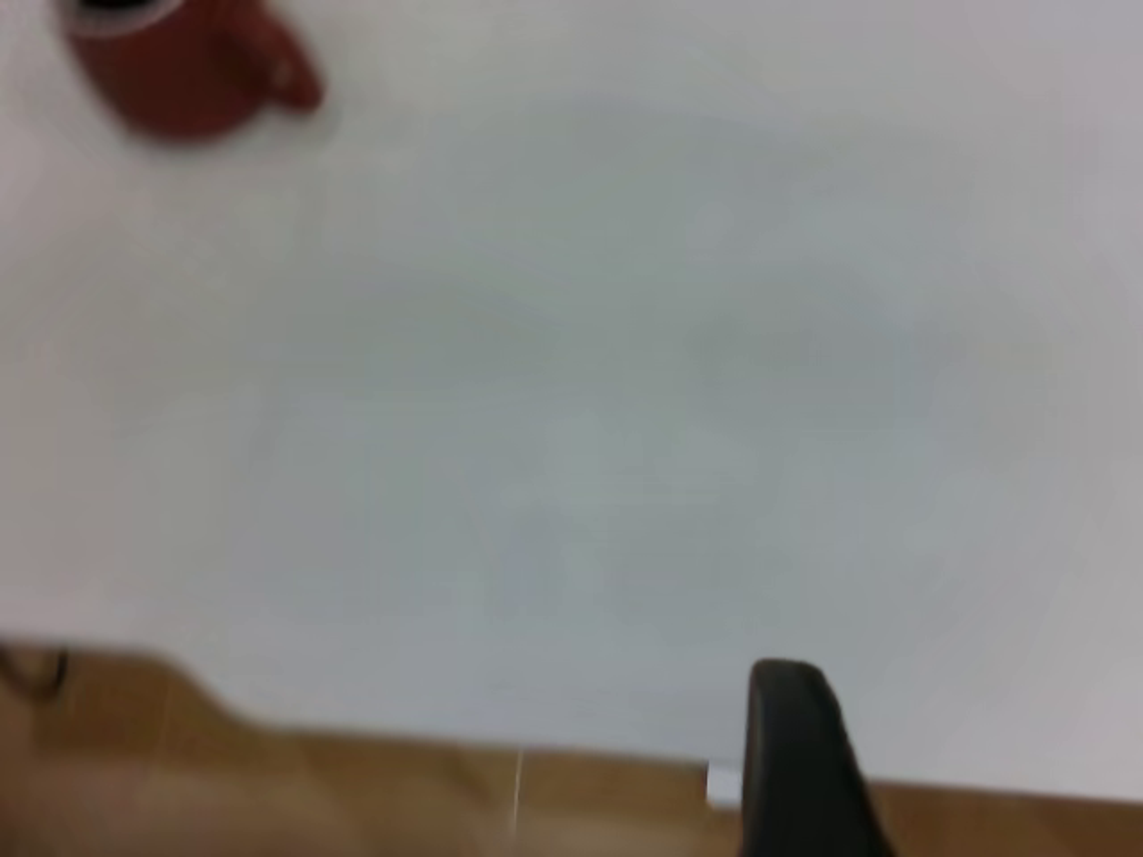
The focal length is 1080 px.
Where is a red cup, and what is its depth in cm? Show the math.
Pixel: (188, 81)
Edges: (83, 71), (317, 71)
Size in pixels = 317 - 83 = 234 px
Physical size ~ 10.1 cm
Depth = focal length * physical size / size in pixels = 1080 * 10.1 / 234 = 46.6 cm
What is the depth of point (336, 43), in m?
0.554
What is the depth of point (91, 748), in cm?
77.1
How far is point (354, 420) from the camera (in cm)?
49.6
